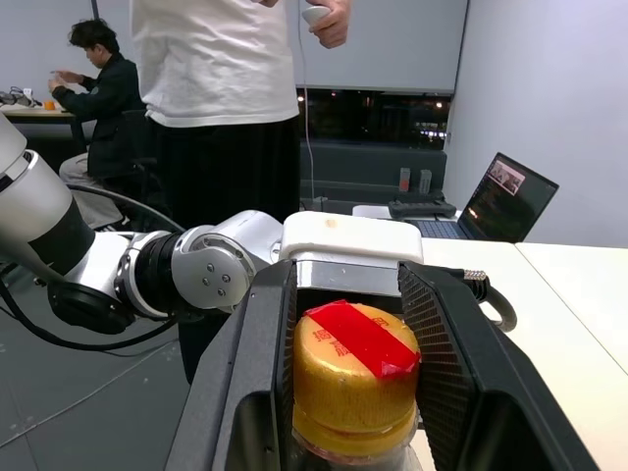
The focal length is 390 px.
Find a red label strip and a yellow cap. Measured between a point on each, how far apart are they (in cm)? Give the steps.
Red label strip: at (374, 345), depth ~ 8.2 cm
Yellow cap: at (351, 412), depth ~ 7.7 cm
Difference across the image ~ 1.3 cm
Depth difference = 8.2 - 7.7 = 0.5 cm
Distance = sqrt(difference across the image**2 + depth difference**2) = sqrt(1.3**2 + 0.5**2) = 1.4 cm
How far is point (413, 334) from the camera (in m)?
0.083
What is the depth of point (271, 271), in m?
0.084
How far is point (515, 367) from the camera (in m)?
0.062
